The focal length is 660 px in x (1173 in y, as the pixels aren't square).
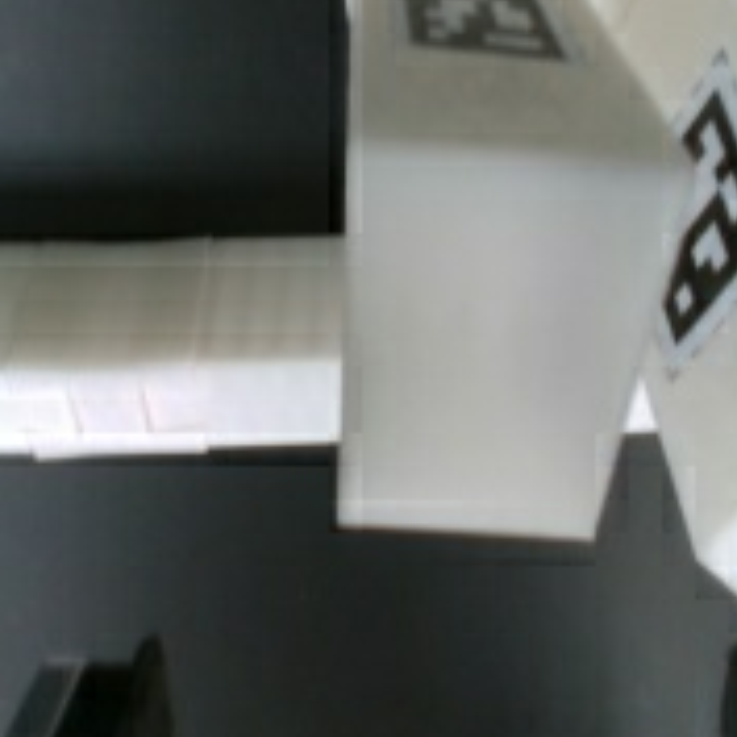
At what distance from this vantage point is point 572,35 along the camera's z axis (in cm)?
8.8

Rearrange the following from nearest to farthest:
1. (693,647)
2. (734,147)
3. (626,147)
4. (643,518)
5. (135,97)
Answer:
(626,147) < (734,147) < (135,97) < (643,518) < (693,647)

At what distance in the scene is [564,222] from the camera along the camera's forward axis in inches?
2.68

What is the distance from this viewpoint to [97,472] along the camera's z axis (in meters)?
0.26

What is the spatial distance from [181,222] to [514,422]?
0.15m

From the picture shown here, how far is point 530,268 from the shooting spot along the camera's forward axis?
0.07 metres

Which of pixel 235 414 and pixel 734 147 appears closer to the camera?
pixel 734 147

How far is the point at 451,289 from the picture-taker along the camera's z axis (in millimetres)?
72

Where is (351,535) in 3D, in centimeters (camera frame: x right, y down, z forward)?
(-0.7, 3.9, 27.5)

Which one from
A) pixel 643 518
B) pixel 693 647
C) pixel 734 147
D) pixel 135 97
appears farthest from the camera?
pixel 693 647

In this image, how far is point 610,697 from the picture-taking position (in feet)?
1.08

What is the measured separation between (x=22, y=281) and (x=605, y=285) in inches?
7.38

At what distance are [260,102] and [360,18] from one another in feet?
0.35

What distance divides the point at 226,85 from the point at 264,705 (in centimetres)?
20.3

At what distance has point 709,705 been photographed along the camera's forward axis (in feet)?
1.09

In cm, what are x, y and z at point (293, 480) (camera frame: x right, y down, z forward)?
(-2.9, 2.5, 25.9)

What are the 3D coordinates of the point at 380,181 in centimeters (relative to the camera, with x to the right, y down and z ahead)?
(0.1, -1.1, 6.6)

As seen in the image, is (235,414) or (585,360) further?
(235,414)

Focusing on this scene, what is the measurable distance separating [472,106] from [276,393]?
12.9cm

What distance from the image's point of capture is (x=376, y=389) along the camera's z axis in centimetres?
7.9

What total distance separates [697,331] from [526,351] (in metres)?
0.06

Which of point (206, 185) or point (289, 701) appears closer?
point (206, 185)

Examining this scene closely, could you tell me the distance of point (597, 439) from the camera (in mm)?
82
